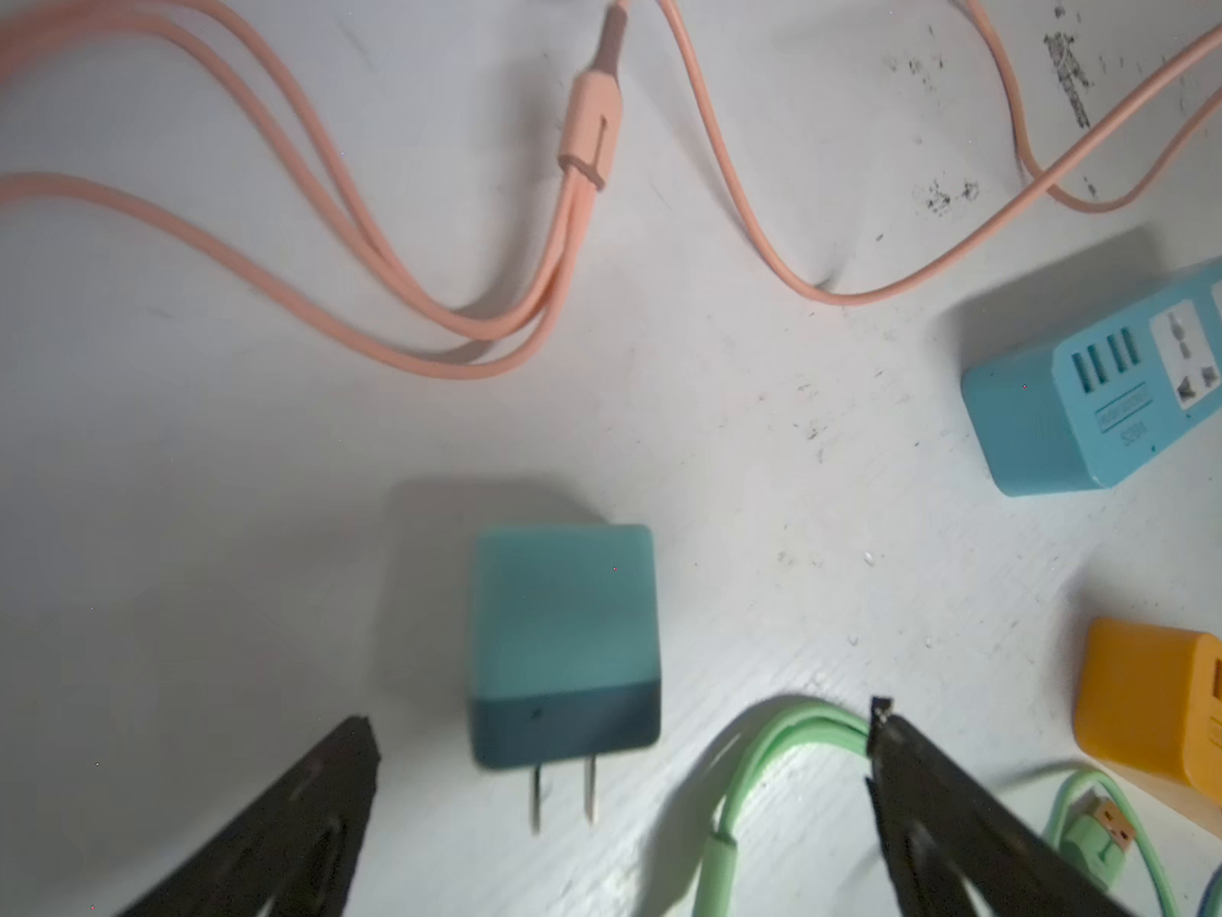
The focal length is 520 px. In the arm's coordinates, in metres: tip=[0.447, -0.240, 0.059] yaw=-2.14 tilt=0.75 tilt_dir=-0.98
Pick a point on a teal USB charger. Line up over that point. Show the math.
Teal USB charger: pixel (564, 616)
Where the gripper would land: (595, 716)
Error right in the picture ≈ -0.007 m
Error up in the picture ≈ 0.019 m
Picture right, in the arm's axes = (cos(yaw), sin(yaw)) = (cos(-2.14), sin(-2.14)) = (-0.539, -0.842)
Picture up, in the arm's axes = (-sin(yaw), cos(yaw)) = (0.842, -0.539)
Move = error right × picture right + error up × picture up = -0.007 × (-0.539, -0.842) + 0.019 × (0.842, -0.539) = (0.020, -0.004) m
New position = tip + move = (0.447, -0.240) + (0.020, -0.004) = (0.467, -0.244) m
Length of the move = √(0.020² + (-0.004)²) = 0.02040 m
Lined up before moving (within 0.02 m)? 0.02040 ≥ 0.02, so no
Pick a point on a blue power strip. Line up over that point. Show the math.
Blue power strip: pixel (1078, 406)
Where the gripper would land: (595, 716)
Error right in the picture ≈ 0.165 m
Error up in the picture ≈ 0.077 m
Picture right, in the arm's axes = (cos(yaw), sin(yaw)) = (cos(-2.14), sin(-2.14)) = (-0.539, -0.842)
Picture up, in the arm's axes = (-sin(yaw), cos(yaw)) = (0.842, -0.539)
Move = error right × picture right + error up × picture up = 0.165 × (-0.539, -0.842) + 0.077 × (0.842, -0.539) = (-0.024, -0.180) m
New position = tip + move = (0.447, -0.240) + (-0.024, -0.180) = (0.423, -0.420) m
Length of the move = √((-0.024)² + (-0.180)²) = 0.182 m
Lined up before moving (within 0.02 m)? 0.182 ≥ 0.02, so no
